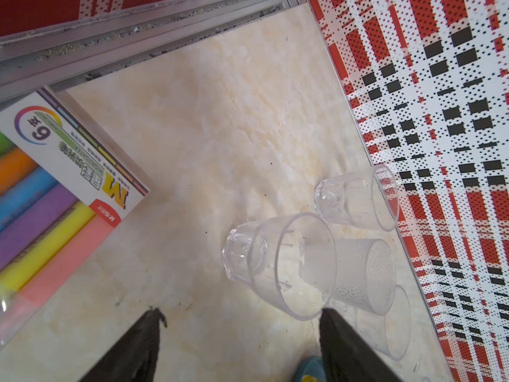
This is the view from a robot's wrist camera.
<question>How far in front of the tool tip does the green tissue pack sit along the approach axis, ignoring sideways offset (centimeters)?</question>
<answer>I can't find the green tissue pack in this picture.</answer>
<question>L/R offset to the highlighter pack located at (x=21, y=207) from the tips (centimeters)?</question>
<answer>14.2 centimetres to the left.</answer>
